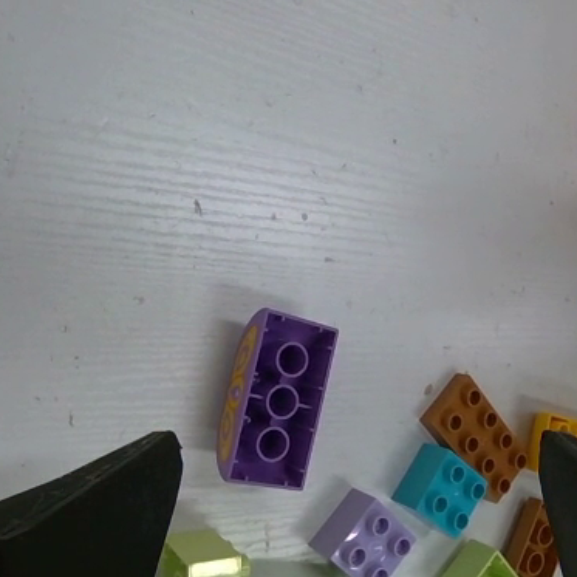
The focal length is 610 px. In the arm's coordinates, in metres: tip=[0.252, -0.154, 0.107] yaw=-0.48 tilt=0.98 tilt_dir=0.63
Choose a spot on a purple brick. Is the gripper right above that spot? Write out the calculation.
Purple brick: pixel (276, 392)
Spot straight below the gripper: (238, 415)
Offset right in the picture ~ 0.017 m
Offset up in the picture ~ 0.008 m
Picture right, in the arm's axes = (cos(yaw), sin(yaw)) = (cos(-0.48), sin(-0.48)) = (0.887, -0.462)
Picture up, in the arm's axes = (-sin(yaw), cos(yaw)) = (0.462, 0.887)
Move = offset right * picture right + offset up * picture up = 0.017 * (0.887, -0.462) + 0.008 * (0.462, 0.887) = (0.019, -0.001) m
Goal = tip + move = (0.252, -0.154) + (0.019, -0.001) = (0.271, -0.155) m
Distance to move = sqrt(0.019**2 + (-0.001)**2) = 0.019 m
Lined up (within 0.02 m)? 0.019 < 0.02, so yes
